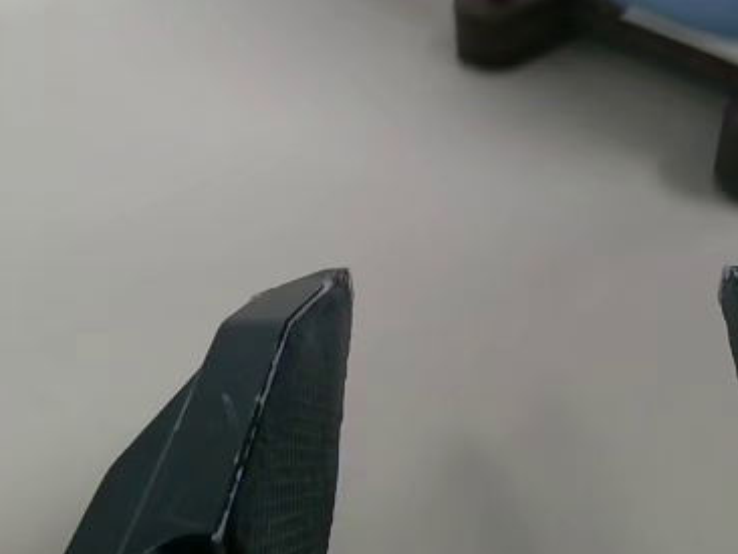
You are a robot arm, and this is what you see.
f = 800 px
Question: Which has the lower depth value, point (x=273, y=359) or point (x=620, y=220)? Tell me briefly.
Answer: Point (x=273, y=359) is closest.

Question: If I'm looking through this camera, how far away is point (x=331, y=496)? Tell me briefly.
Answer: The camera is 8.9 centimetres from point (x=331, y=496).

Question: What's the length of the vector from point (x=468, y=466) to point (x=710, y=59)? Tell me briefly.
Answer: Roughly 13.9 centimetres in a straight line.

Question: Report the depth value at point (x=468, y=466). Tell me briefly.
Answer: Estimated at 12.7 centimetres.

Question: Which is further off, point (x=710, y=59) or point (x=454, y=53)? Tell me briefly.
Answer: Farther: point (x=454, y=53)

